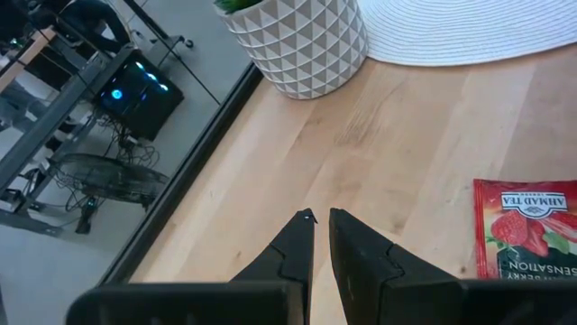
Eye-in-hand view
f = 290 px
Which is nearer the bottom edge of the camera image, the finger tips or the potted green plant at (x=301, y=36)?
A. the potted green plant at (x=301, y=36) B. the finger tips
B. the finger tips
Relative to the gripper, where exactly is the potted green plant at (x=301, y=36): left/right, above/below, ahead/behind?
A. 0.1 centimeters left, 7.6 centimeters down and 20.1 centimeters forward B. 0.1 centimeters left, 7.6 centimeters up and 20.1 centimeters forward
B. 0.1 centimeters left, 7.6 centimeters up and 20.1 centimeters forward
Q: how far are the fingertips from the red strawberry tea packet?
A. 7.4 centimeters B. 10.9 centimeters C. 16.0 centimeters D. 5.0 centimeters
C. 16.0 centimeters
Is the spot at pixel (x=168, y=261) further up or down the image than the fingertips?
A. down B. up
A. down
